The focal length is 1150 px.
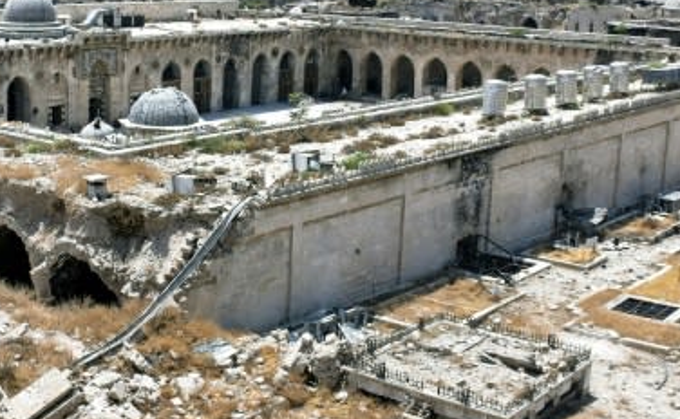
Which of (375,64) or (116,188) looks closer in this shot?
(116,188)

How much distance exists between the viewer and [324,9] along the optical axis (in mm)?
77731

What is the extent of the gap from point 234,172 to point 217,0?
4638 cm

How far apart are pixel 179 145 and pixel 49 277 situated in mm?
6713

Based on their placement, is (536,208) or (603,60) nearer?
(536,208)

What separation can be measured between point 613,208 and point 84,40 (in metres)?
25.9

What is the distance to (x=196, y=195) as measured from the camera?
84.6ft

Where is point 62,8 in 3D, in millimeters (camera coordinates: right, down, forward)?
(-16230, -11820, 65919)

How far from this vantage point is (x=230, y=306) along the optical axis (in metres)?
25.5

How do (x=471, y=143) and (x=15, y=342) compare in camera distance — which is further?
(x=471, y=143)

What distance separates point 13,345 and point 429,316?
1110cm

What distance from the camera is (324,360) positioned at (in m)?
23.2

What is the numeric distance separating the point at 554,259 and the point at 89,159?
15170 millimetres

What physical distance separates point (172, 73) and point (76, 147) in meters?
32.1

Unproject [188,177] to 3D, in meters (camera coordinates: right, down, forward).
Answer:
(-3.40, -0.71, 25.89)

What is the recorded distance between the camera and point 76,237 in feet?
82.2

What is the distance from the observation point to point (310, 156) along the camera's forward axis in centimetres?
2929

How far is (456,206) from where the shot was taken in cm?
3361

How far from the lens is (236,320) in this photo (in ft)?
84.7

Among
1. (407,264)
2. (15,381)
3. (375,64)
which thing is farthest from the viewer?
(375,64)

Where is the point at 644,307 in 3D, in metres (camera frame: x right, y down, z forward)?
(7.92, 2.55, 31.62)

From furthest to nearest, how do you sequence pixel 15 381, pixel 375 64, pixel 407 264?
pixel 375 64 → pixel 407 264 → pixel 15 381

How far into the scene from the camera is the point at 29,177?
26.2 m
